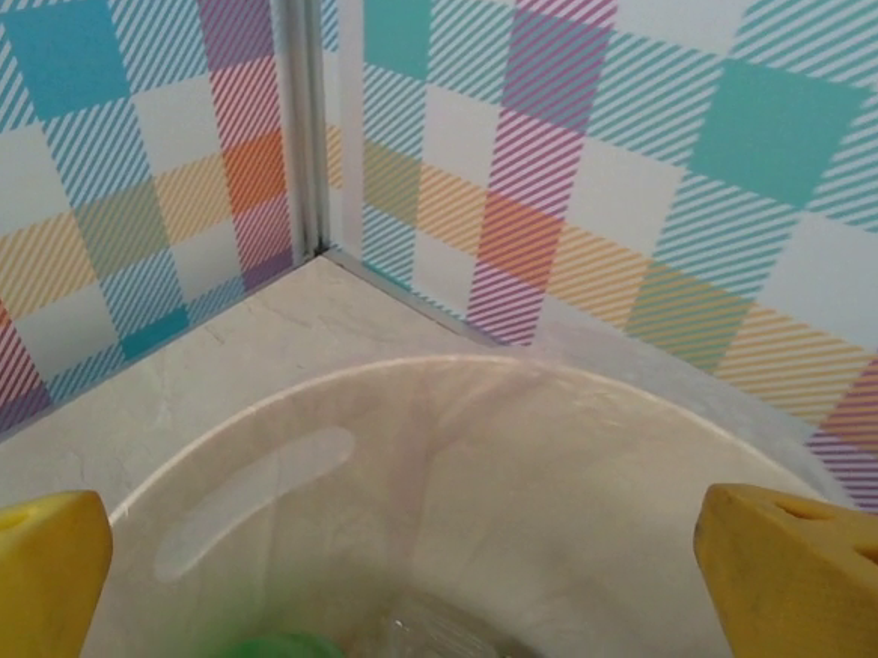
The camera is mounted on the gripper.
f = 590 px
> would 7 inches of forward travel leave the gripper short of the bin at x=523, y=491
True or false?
False.
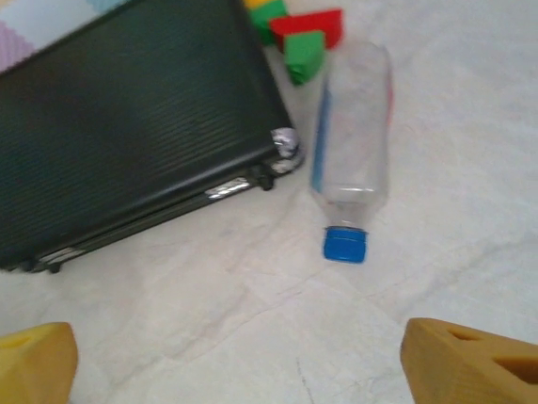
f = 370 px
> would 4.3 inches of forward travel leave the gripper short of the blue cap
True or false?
True.
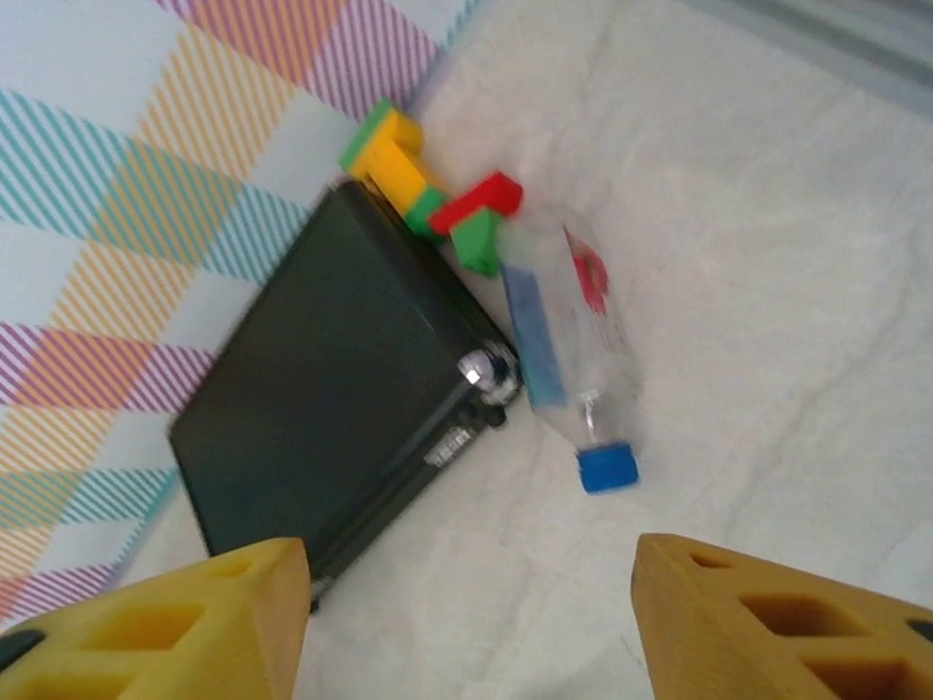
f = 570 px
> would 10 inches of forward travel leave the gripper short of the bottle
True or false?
False.
